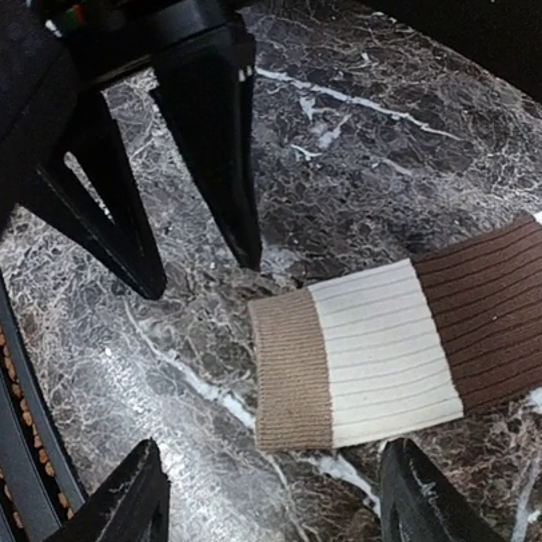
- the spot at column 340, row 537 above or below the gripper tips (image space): below
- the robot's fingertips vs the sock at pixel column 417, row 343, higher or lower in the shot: lower
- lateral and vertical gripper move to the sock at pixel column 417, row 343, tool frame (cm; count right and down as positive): [5.6, 2.6]
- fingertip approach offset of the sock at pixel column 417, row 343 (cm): 7.3
